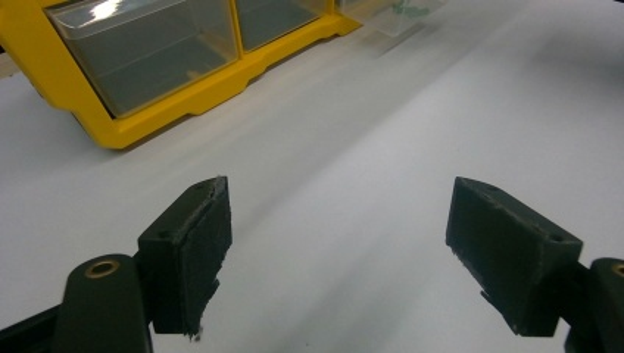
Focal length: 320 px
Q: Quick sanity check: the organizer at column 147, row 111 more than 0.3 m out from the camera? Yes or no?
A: no
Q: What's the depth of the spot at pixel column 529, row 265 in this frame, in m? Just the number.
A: 0.069
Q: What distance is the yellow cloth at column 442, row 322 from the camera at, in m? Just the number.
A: can't see any yellow cloth
